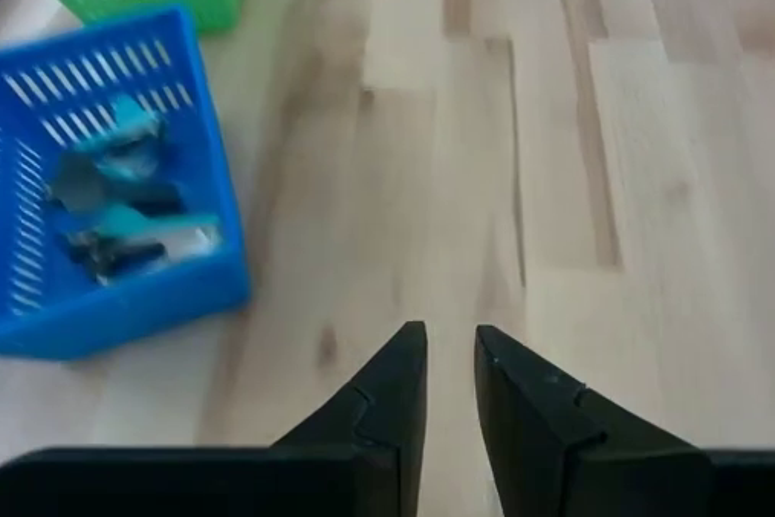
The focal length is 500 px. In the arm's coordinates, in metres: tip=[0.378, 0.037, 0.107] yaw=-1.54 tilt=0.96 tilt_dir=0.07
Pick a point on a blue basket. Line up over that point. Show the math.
Blue basket: pixel (8, 300)
Spot straight below the gripper: (447, 453)
Gap right in the image ≈ -0.178 m
Gap up in the image ≈ 0.056 m
Image right, in the arm's axes = (cos(yaw), sin(yaw)) = (cos(-1.54), sin(-1.54)) = (0.031, -1.000)
Image up, in the arm's axes = (-sin(yaw), cos(yaw)) = (1.000, 0.031)
Move = gap right × image right + gap up × image up = -0.178 × (0.031, -1.000) + 0.056 × (1.000, 0.031) = (0.050, 0.180) m
Target = tip + move = (0.378, 0.037) + (0.050, 0.180) = (0.428, 0.217) m
Distance to move = √(0.050² + 0.180²) = 0.187 m
Lined up already (within 0.02 m)? 0.187 ≥ 0.02, so no
